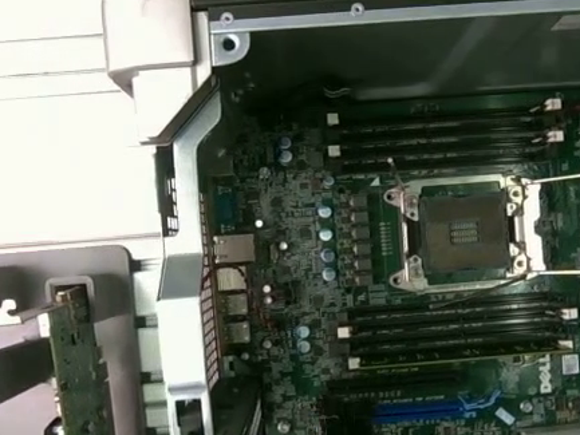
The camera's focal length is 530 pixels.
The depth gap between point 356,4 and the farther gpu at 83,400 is 103 mm.
